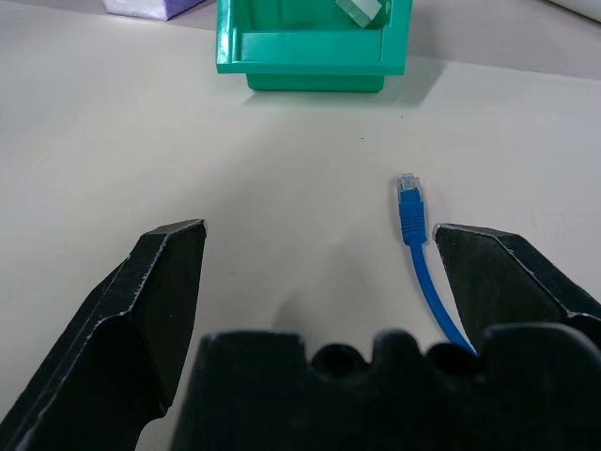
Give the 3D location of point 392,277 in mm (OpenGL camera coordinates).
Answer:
(40, -21, -153)

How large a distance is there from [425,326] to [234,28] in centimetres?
20.8

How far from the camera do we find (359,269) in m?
0.157

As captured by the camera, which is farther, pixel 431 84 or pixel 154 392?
pixel 431 84

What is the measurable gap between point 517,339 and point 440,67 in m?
0.249

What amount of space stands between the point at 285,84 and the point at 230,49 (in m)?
0.040

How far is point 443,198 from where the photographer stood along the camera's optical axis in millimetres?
182

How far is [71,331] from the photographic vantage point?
0.057m

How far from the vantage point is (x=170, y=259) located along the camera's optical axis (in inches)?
2.88

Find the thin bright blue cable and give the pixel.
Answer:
(418,255)

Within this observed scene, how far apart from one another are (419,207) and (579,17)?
24.9 centimetres

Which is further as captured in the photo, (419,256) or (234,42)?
(234,42)

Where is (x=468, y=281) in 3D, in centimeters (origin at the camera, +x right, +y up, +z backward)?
(4.0, -1.3, -8.5)

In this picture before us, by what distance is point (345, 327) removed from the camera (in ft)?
0.456

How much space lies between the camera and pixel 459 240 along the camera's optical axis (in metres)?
0.089

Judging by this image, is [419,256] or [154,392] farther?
[419,256]

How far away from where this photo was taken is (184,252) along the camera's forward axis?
0.081 meters

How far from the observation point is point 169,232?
7.6 cm
